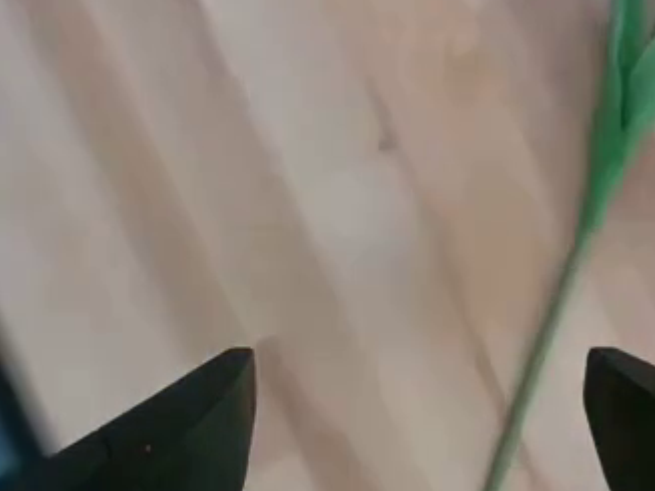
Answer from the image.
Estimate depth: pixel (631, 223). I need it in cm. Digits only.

23.8

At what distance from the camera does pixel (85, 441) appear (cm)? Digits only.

7.4

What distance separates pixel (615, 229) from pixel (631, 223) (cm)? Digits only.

0.6

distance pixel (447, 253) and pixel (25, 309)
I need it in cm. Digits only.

17.8

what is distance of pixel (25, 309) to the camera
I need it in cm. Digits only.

28.2

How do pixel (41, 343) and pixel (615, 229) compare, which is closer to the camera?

pixel (615, 229)

